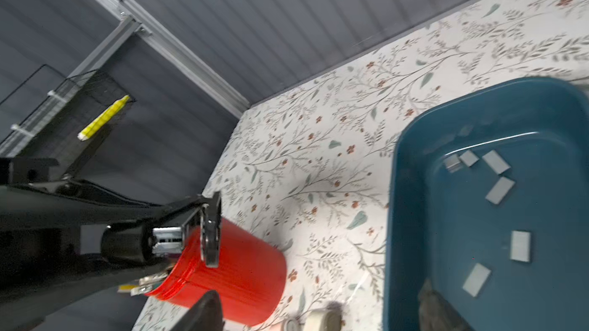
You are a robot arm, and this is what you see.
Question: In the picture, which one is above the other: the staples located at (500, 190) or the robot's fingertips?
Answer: the staples located at (500, 190)

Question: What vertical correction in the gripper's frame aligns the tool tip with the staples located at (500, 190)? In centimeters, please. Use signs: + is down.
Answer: 7.3

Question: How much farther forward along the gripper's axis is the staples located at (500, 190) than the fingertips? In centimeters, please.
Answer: 16.3

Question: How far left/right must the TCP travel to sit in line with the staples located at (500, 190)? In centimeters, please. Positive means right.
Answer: 17.6

